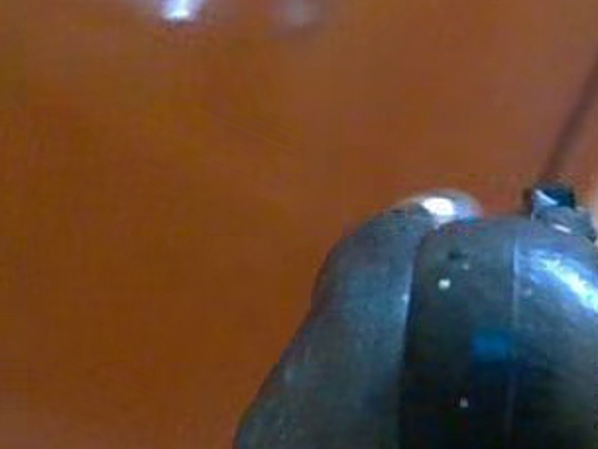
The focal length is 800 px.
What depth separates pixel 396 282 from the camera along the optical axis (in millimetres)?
71

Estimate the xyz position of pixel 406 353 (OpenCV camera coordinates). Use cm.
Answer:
(0.8, 1.0, 6.1)

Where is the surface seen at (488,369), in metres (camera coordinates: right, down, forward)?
(0.014, 0.010, 0.057)

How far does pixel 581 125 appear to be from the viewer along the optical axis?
25.48 inches

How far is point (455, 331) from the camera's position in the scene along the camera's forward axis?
5.8 centimetres

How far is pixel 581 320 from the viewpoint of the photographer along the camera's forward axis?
5.8 cm

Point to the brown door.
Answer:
[229, 48]

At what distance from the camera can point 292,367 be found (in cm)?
7.0

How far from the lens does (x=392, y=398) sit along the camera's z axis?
0.204ft

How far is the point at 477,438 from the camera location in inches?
2.25

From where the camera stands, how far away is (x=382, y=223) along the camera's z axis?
8.1 cm
